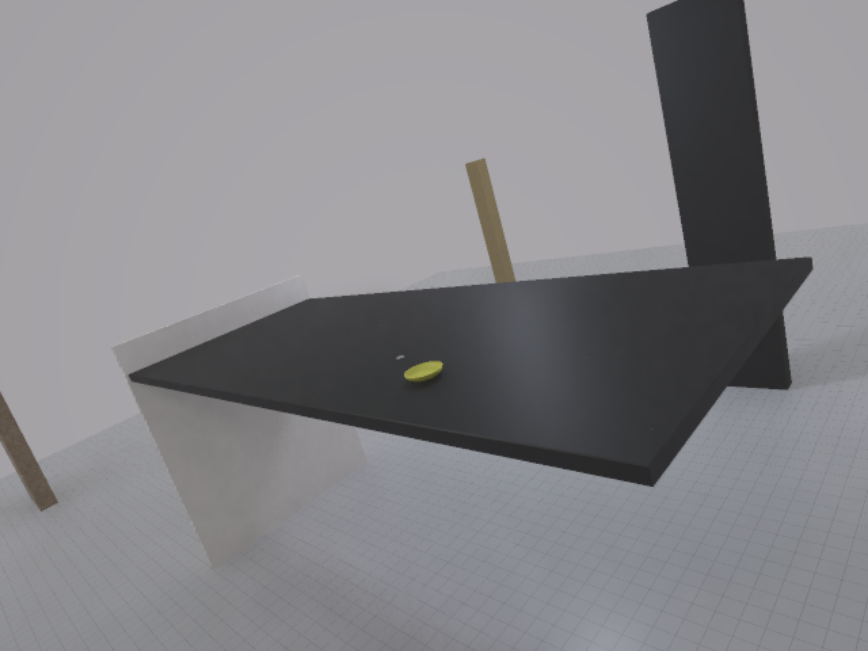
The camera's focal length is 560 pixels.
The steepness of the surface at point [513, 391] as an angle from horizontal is 0°.
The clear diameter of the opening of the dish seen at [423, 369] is 7.8 centimetres.
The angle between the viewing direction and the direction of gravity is 75°.
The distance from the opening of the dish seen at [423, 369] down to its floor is 1.0 centimetres.
